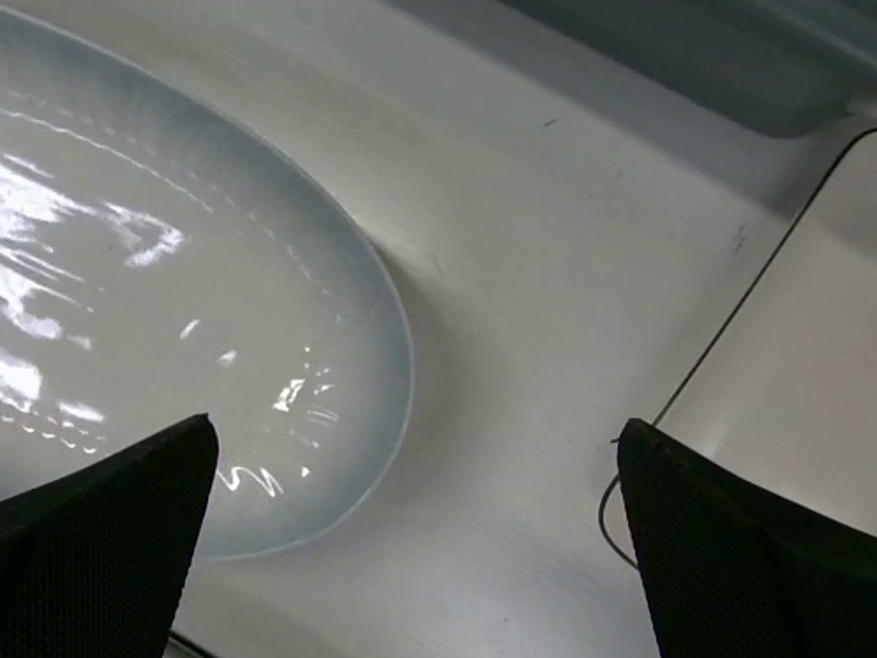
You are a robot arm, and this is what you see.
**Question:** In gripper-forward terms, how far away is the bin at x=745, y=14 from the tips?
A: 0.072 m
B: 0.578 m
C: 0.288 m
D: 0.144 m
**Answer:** D

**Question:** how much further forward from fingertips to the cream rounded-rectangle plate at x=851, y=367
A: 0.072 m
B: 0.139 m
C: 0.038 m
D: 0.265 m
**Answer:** B

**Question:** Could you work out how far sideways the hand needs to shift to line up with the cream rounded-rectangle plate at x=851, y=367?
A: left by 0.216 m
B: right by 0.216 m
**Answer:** B

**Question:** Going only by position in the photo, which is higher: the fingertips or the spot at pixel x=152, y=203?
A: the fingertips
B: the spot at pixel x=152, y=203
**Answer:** B

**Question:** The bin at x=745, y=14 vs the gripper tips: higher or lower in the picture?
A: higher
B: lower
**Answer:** A

